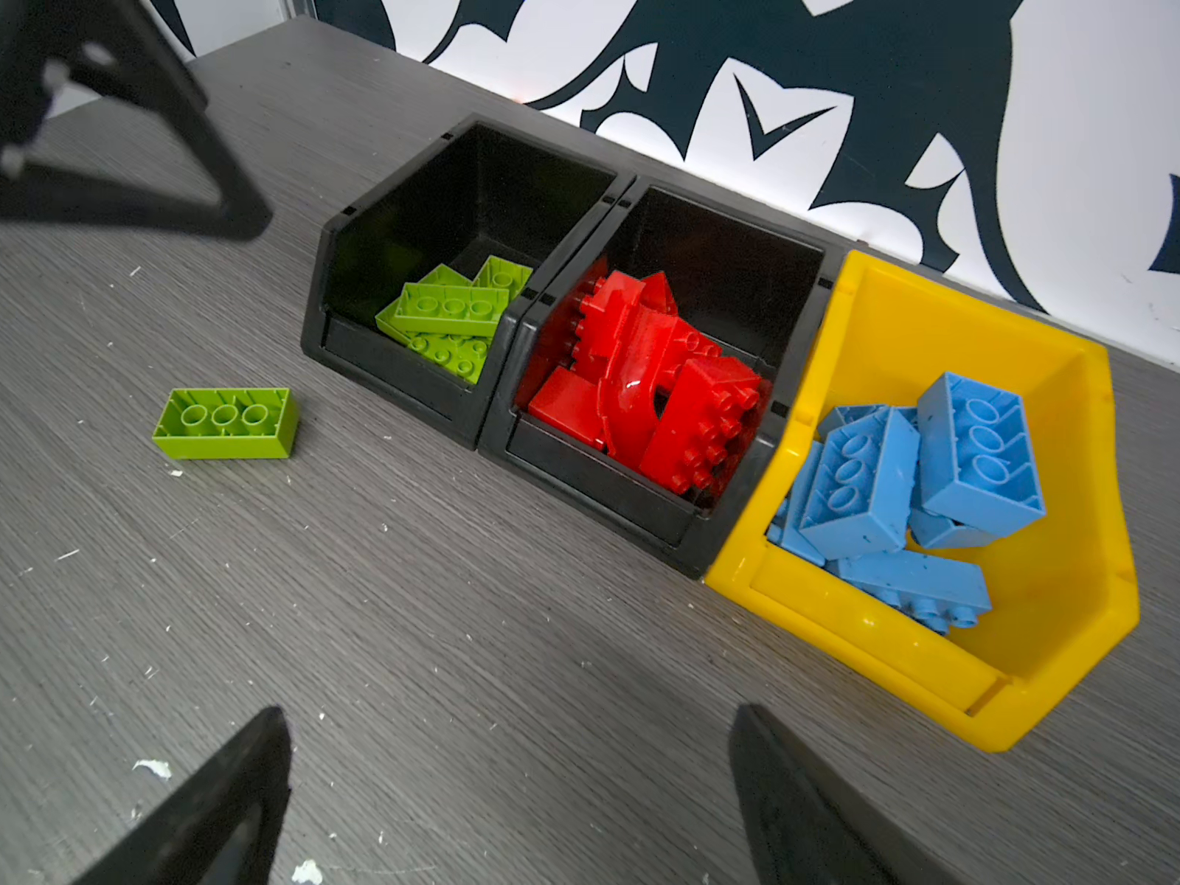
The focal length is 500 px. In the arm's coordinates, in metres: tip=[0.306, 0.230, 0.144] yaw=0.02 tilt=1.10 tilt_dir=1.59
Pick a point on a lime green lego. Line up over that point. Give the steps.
Lime green lego: pixel (219, 422)
Where the gripper would land: (525, 787)
Gap right in the image ≈ -0.168 m
Gap up in the image ≈ 0.153 m
Image right, in the arm's axes = (cos(yaw), sin(yaw)) = (cos(0.02), sin(0.02)) = (1.000, 0.020)
Image up, in the arm's axes = (-sin(yaw), cos(yaw)) = (-0.020, 1.000)
Move = gap right * image right + gap up * image up = -0.168 * (1.000, 0.020) + 0.153 * (-0.020, 1.000) = (-0.171, 0.150) m
New position = tip + move = (0.306, 0.230) + (-0.171, 0.150) = (0.135, 0.380) m
Distance to move = sqrt((-0.171)^2 + 0.150^2) = 0.227 m
Lined up to begin with (within 0.02 m)? 0.227 >= 0.02, so no
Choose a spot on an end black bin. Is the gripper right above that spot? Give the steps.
End black bin: pixel (499, 195)
Where the gripper would land: (525, 787)
Gap right in the image ≈ -0.020 m
Gap up in the image ≈ 0.327 m
Image right, in the arm's axes = (cos(yaw), sin(yaw)) = (cos(0.02), sin(0.02)) = (1.000, 0.020)
Image up, in the arm's axes = (-sin(yaw), cos(yaw)) = (-0.020, 1.000)
Move = gap right * image right + gap up * image up = -0.020 * (1.000, 0.020) + 0.327 * (-0.020, 1.000) = (-0.027, 0.327) m
New position = tip + move = (0.306, 0.230) + (-0.027, 0.327) = (0.279, 0.557) m
Distance to move = sqrt((-0.027)^2 + 0.327^2) = 0.328 m
Lined up (within 0.02 m)? 0.328 >= 0.02, so no
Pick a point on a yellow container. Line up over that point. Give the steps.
Yellow container: pixel (986, 680)
Where the gripper would land: (525, 787)
Gap right in the image ≈ 0.170 m
Gap up in the image ≈ 0.029 m
Image right, in the arm's axes = (cos(yaw), sin(yaw)) = (cos(0.02), sin(0.02)) = (1.000, 0.020)
Image up, in the arm's axes = (-sin(yaw), cos(yaw)) = (-0.020, 1.000)
Move = gap right * image right + gap up * image up = 0.170 * (1.000, 0.020) + 0.029 * (-0.020, 1.000) = (0.169, 0.032) m
New position = tip + move = (0.306, 0.230) + (0.169, 0.032) = (0.475, 0.262) m
Distance to move = sqrt(0.169^2 + 0.032^2) = 0.172 m
Lined up to begin with (within 0.02 m)? 0.172 >= 0.02, so no
